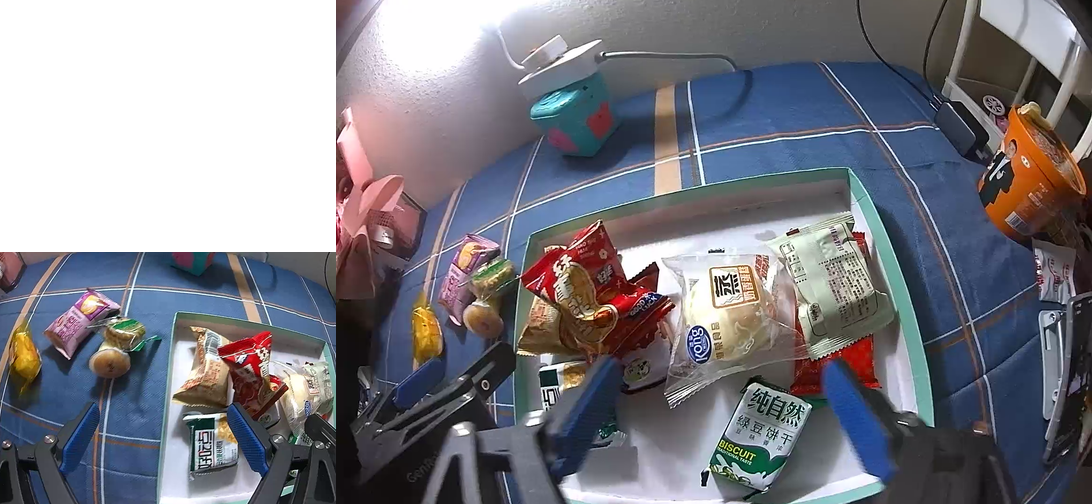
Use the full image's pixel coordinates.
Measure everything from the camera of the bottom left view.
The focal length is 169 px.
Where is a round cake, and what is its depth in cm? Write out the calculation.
Location: (109, 361)
Edge pixels: (88, 363), (130, 363)
Size in pixels = 130 - 88 = 42 px
Physical size: about 4.9 cm
Distance = focal length * physical size / size in pixels = 169 * 4.9 / 42 = 19.7 cm
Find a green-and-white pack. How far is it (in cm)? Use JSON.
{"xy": [212, 447], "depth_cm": 14.6}
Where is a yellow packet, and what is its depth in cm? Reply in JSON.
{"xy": [24, 357], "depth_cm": 16.8}
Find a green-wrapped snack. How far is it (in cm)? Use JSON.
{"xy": [123, 333], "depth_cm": 18.5}
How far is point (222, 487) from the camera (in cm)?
14.7
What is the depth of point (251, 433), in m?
0.08
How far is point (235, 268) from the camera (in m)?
0.30
